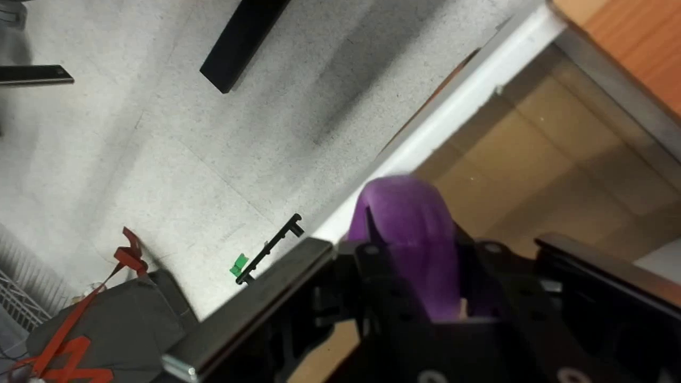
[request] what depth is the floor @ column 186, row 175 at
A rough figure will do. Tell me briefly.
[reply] Estimated at 37 inches.
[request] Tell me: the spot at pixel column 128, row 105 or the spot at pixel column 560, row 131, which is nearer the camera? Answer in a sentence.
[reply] It's the spot at pixel column 560, row 131.
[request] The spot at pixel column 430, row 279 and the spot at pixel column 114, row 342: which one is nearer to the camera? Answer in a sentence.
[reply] Pretty sure it's the spot at pixel column 430, row 279.
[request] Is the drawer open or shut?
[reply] Open
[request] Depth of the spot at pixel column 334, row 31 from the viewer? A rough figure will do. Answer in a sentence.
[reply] The spot at pixel column 334, row 31 sits about 29 inches away.
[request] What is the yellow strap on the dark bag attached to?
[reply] The strap is red, on the dark bag.
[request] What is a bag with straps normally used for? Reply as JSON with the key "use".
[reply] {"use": "carrying belongings"}
